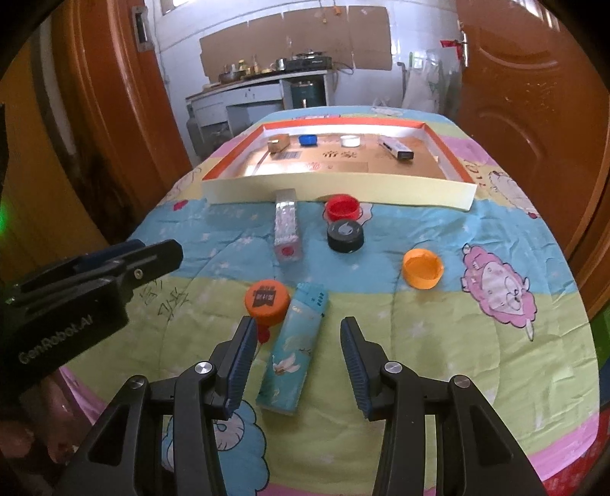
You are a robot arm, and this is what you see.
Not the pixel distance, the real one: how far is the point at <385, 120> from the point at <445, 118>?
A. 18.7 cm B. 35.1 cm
B
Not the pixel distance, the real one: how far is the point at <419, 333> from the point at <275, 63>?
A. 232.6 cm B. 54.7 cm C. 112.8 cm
A
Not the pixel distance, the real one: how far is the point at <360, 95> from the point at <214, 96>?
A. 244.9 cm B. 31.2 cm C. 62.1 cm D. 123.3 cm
D
